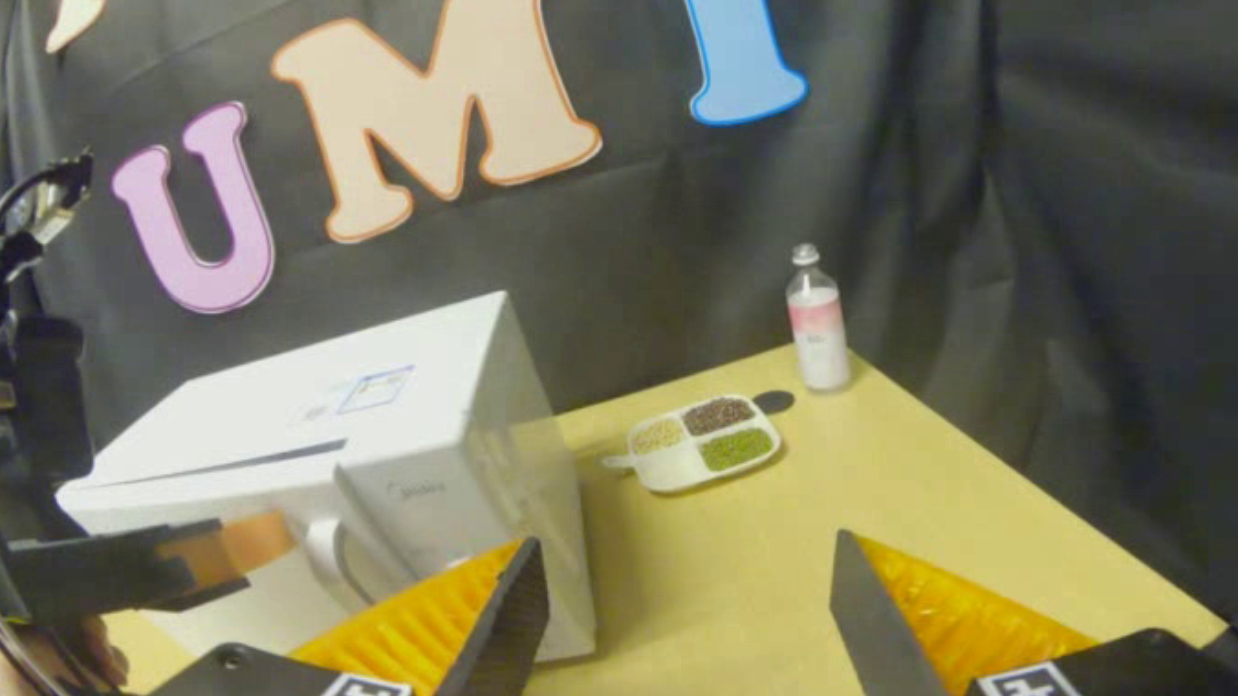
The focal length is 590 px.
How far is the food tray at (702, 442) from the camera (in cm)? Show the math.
Physical span ≈ 16.8 cm
Edge pixels: (624, 468), (769, 420)
Span in the image = sqrt((769 - 624)^2 + (468 - 420)^2) = 153 px
Depth = focal length * physical span / span in the image = 590 * 16.8 / 153 = 64.8 cm
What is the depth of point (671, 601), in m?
0.42
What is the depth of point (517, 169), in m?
0.65
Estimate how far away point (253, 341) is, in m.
0.65
